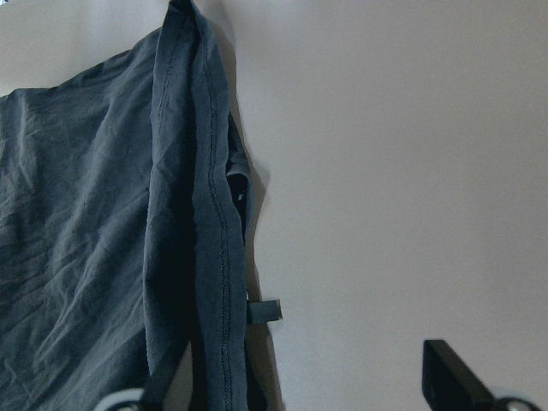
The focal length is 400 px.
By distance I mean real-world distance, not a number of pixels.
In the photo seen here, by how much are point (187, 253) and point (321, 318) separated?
114mm

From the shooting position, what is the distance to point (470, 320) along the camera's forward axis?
0.777 ft

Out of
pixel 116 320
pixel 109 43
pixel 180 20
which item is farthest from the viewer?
pixel 109 43

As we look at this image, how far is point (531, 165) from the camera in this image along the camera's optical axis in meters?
0.252

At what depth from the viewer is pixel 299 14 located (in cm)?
39.8

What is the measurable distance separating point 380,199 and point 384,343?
99 millimetres

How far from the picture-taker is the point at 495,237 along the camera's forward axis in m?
0.247

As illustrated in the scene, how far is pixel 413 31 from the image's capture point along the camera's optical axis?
331mm

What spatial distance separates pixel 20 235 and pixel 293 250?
12.32 inches

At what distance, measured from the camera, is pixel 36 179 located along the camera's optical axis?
1.452 ft

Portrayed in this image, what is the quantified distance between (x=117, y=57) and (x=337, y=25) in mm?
270

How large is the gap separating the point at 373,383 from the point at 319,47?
286 millimetres

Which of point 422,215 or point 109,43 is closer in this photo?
point 422,215

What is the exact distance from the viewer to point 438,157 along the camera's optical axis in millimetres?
281

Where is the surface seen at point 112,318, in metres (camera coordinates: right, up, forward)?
(-0.141, -0.099, 0.344)

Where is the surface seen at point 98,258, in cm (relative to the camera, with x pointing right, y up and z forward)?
(-16.2, -5.0, 36.3)

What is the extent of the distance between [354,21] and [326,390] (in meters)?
0.309

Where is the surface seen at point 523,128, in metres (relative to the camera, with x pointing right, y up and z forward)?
(0.165, 0.050, 0.262)

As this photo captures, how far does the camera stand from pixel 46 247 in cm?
41.5

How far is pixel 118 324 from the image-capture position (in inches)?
13.29

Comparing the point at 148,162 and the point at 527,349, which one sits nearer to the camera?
the point at 527,349

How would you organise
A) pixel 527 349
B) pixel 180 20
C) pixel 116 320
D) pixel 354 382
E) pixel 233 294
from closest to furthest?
pixel 527 349, pixel 354 382, pixel 233 294, pixel 116 320, pixel 180 20

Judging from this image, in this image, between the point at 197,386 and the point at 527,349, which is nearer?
the point at 527,349
